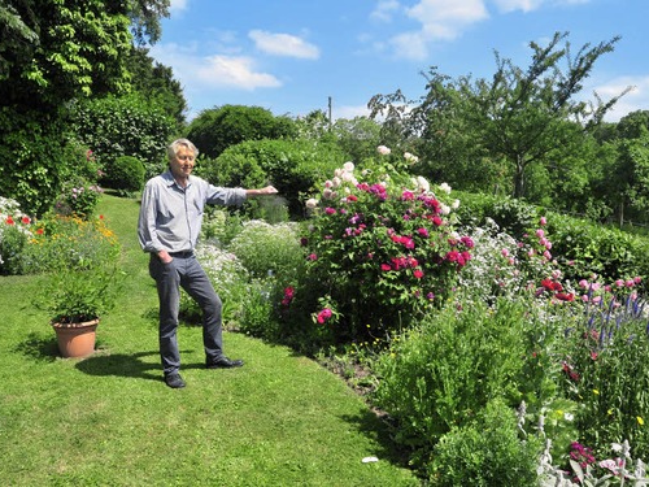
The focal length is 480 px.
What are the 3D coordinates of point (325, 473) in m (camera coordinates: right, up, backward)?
(0.00, -1.46, -3.07)

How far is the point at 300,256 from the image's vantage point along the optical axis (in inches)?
248

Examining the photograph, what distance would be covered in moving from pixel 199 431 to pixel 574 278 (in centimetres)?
549

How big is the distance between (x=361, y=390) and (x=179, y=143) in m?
2.61

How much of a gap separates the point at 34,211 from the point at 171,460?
7.82 m

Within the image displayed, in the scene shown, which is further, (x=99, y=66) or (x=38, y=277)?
(x=99, y=66)

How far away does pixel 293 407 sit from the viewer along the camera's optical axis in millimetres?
3884

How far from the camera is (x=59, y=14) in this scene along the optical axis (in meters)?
8.29

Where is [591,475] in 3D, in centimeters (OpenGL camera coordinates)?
(140, -122, -255)

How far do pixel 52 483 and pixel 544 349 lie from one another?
3.13 meters

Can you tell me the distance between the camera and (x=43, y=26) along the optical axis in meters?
8.34

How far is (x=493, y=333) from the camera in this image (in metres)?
3.30

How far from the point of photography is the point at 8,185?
8782 millimetres

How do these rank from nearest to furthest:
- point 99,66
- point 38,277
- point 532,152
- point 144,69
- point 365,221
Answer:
1. point 365,221
2. point 38,277
3. point 99,66
4. point 532,152
5. point 144,69

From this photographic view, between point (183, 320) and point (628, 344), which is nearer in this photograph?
point (628, 344)

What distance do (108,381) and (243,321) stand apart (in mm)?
1708

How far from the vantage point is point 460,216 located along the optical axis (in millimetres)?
8290

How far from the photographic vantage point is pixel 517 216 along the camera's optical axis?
7576 millimetres

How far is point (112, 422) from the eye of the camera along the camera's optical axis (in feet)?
11.7

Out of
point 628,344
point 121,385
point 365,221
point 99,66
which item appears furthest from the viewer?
point 99,66

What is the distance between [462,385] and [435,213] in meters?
2.32

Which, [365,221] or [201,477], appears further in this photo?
[365,221]

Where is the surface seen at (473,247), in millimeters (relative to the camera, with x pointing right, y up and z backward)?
(1695, -44, -5523)
